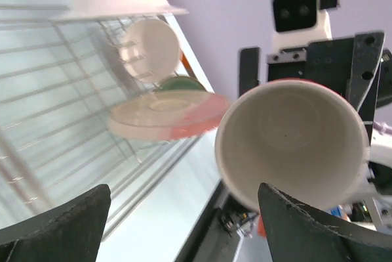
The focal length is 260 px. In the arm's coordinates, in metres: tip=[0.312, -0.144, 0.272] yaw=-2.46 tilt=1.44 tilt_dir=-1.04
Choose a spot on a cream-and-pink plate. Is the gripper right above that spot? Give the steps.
Cream-and-pink plate: at (170, 114)
Where the gripper would land: (19, 243)
Gap right in the image ~ 0.109 m
Gap up in the image ~ 0.182 m
Image right, in the arm's axes = (cos(yaw), sin(yaw)) = (cos(-2.46), sin(-2.46)) = (-0.777, -0.630)
Image up, in the arm's axes = (-sin(yaw), cos(yaw)) = (0.630, -0.777)
Move = gap right * image right + gap up * image up = 0.109 * (-0.777, -0.630) + 0.182 * (0.630, -0.777) = (0.030, -0.210) m
New position = tip + move = (0.312, -0.144) + (0.030, -0.210) = (0.342, -0.354) m
Length of the move = sqrt(0.030**2 + (-0.210)**2) = 0.212 m
Lined up (within 0.02 m)? 0.212 >= 0.02, so no
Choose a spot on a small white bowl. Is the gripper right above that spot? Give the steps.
Small white bowl: at (150, 48)
Where the gripper would land: (19, 243)
Gap right in the image ~ 0.102 m
Gap up in the image ~ 0.363 m
Image right, in the arm's axes = (cos(yaw), sin(yaw)) = (cos(-2.46), sin(-2.46)) = (-0.777, -0.630)
Image up, in the arm's axes = (-sin(yaw), cos(yaw)) = (0.630, -0.777)
Move = gap right * image right + gap up * image up = 0.102 * (-0.777, -0.630) + 0.363 * (0.630, -0.777) = (0.149, -0.346) m
New position = tip + move = (0.312, -0.144) + (0.149, -0.346) = (0.461, -0.490) m
Length of the move = sqrt(0.149**2 + (-0.346)**2) = 0.377 m
Lined up (within 0.02 m)? 0.377 >= 0.02, so no
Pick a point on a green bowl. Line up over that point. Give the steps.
Green bowl: at (182, 83)
Where the gripper would land: (19, 243)
Gap right in the image ~ 0.172 m
Gap up in the image ~ 0.311 m
Image right, in the arm's axes = (cos(yaw), sin(yaw)) = (cos(-2.46), sin(-2.46)) = (-0.777, -0.630)
Image up, in the arm's axes = (-sin(yaw), cos(yaw)) = (0.630, -0.777)
Move = gap right * image right + gap up * image up = 0.172 * (-0.777, -0.630) + 0.311 * (0.630, -0.777) = (0.062, -0.350) m
New position = tip + move = (0.312, -0.144) + (0.062, -0.350) = (0.374, -0.494) m
Length of the move = sqrt(0.062**2 + (-0.350)**2) = 0.355 m
Lined up already (within 0.02 m)? 0.355 >= 0.02, so no
